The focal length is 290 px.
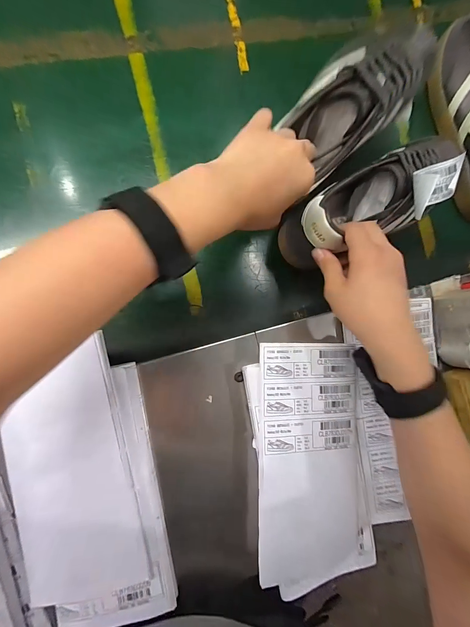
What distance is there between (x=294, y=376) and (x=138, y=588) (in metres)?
0.265

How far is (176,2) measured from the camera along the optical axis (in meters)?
0.703

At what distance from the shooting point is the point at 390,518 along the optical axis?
1.124 ft

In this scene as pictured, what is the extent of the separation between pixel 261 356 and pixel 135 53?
15.72 inches

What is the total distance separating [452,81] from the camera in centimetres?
41.3

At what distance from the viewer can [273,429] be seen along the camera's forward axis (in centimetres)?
31.4

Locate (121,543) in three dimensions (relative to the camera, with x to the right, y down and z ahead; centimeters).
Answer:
(-11.5, 23.1, 28.0)

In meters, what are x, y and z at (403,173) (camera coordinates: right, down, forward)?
(0.174, -0.145, 0.311)

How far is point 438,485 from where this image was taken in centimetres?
26.1

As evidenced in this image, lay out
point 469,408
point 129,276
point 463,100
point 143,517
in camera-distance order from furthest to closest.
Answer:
1. point 463,100
2. point 469,408
3. point 143,517
4. point 129,276

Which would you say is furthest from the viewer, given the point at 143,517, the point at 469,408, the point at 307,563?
the point at 469,408

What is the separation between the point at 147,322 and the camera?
0.370 m

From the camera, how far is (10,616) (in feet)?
0.855

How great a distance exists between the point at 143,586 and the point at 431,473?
29.9 centimetres

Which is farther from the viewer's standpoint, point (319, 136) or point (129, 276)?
point (319, 136)

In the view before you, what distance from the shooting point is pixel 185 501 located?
352 mm

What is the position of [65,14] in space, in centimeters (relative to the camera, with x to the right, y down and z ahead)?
(-35.8, -62.7, 60.9)

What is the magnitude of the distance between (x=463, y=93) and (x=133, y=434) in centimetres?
59.2

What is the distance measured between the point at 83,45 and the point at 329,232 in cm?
36.7

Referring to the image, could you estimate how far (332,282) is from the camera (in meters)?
0.294

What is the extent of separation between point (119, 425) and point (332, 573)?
0.290 m

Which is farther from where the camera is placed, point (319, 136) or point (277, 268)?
point (277, 268)

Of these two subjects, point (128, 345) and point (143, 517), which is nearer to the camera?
point (143, 517)
